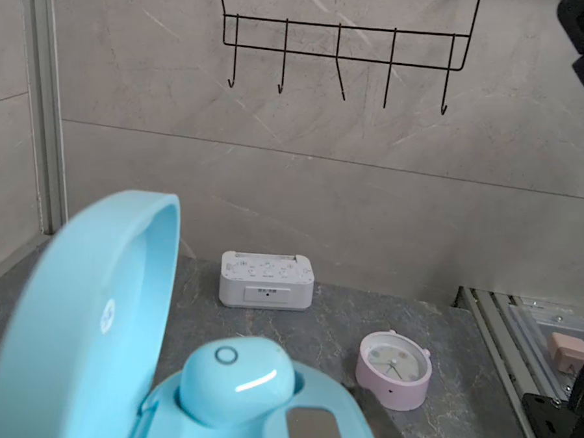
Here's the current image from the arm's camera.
Prompt: Figure out the length of the light blue earbud at (237,381).
[A] 21 millimeters [B] 212 millimeters [C] 99 millimeters [D] 46 millimeters
Response: A

Prompt: How far away from the viewer does the light blue earbud at (237,381) sit?
[A] 80 millimeters [B] 134 millimeters
Response: A

